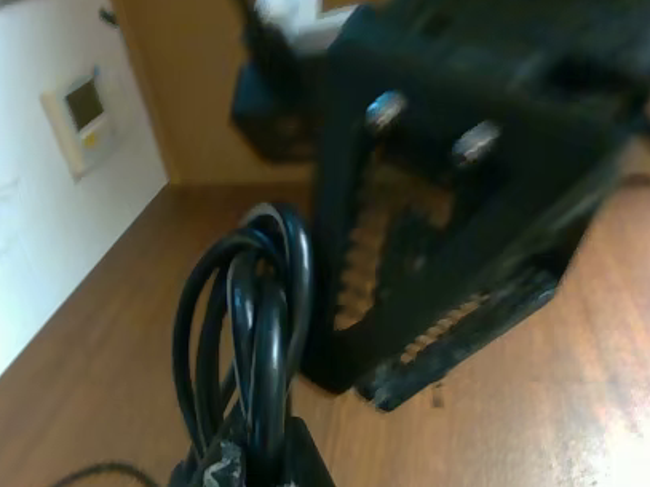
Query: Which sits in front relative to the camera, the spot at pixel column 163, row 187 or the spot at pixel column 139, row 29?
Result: Of the spot at pixel column 163, row 187 and the spot at pixel column 139, row 29, the shallower in depth is the spot at pixel column 139, row 29.
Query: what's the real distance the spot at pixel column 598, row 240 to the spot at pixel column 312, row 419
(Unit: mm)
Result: The estimated distance from the spot at pixel column 312, row 419 to the spot at pixel column 598, row 240 is 445 mm.
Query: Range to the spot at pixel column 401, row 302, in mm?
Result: The spot at pixel column 401, row 302 sits 119 mm from the camera.
